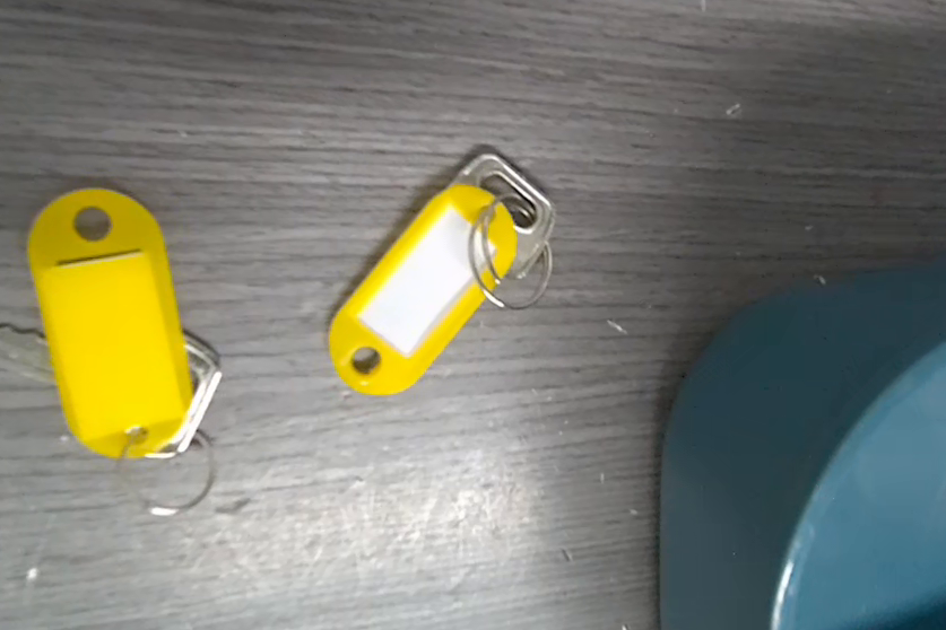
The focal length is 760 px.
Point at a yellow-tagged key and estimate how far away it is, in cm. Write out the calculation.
Position in the image: (97, 255)
Edge pixels: (82, 189), (140, 455)
Size in the image = √((140 − 82)² + (455 − 189)²) = 272 px
Real size ≈ 4.9 cm
Distance = focal length × real size / size in the image = 760 × 4.9 / 272 = 13.7 cm
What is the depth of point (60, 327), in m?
0.138
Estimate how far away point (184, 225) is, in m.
0.145
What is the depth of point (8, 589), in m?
0.148
